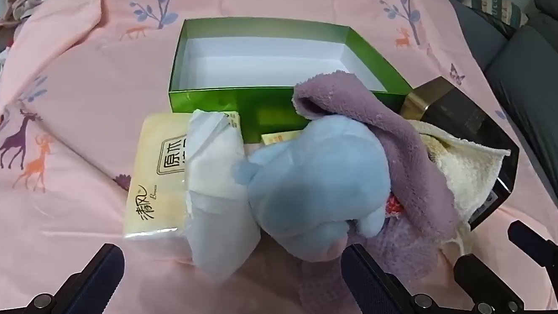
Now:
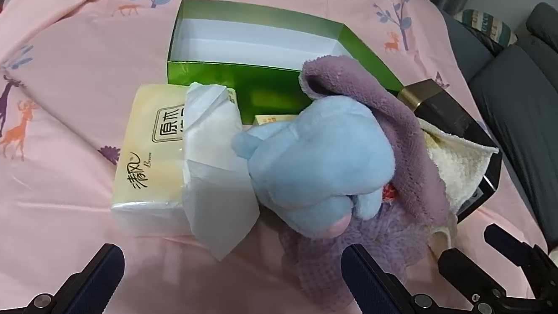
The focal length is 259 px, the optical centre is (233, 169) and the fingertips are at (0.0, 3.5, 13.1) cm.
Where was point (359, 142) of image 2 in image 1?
[352, 165]
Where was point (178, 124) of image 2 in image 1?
[180, 156]
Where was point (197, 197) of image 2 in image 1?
[199, 226]
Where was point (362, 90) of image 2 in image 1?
[356, 108]
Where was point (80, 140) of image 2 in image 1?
[96, 171]
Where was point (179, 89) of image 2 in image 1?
[183, 117]
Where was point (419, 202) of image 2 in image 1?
[424, 217]
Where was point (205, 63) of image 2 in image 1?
[206, 90]
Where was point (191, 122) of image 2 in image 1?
[193, 152]
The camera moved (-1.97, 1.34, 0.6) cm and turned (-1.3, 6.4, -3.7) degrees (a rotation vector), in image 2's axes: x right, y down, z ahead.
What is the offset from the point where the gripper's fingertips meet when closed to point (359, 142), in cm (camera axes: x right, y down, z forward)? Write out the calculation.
Same point in image 1: (352, 165)
Lens distortion: too large to triangulate
Depth by eye ≈ 12.3 cm
Right of the camera ≈ 6.6 cm
Down from the camera ≈ -1.4 cm
From the fingertips = (right, down, depth) - fingertips = (6.6, -1.4, 12.3) - (0.0, 3.5, 13.1) = (6.6, -4.9, -0.8) cm
If I closed now, would that point be between the fingertips? no
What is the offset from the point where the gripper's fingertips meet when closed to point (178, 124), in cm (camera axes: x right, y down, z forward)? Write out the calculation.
Same point in image 1: (180, 156)
Lens distortion: small
Corrected for the turn = (180, 156) rotated by (1.3, -6.4, 3.7) degrees = (150, 145)
Parallax in x = 150 - 178 = -28 px
Pixels from centre = 150 - 233 = -83 px
Depth = (focal length * move right - pixels from centre * move ahead) / parallax = (259 * (-1.97) - (-83) * 0.6) / (-28) = (-510.23 - (-49.8)) / (-28) = -460.43 / (-28) = 16.4 cm
Right of the camera = (x - centre x) * depth / focal length = (178 - 233) * 16.4 / 259 = -3.5 cm
Down from the camera = (y - centre y) * depth / focal length = (124 - 169) * 16.4 / 259 = -2.8 cm
From the fingertips = (right, down, depth) - fingertips = (-3.5, -2.8, 16.4) - (0.0, 3.5, 13.1) = (-3.5, -6.3, 3.3) cm
If I closed now, would that point be between the fingertips? no
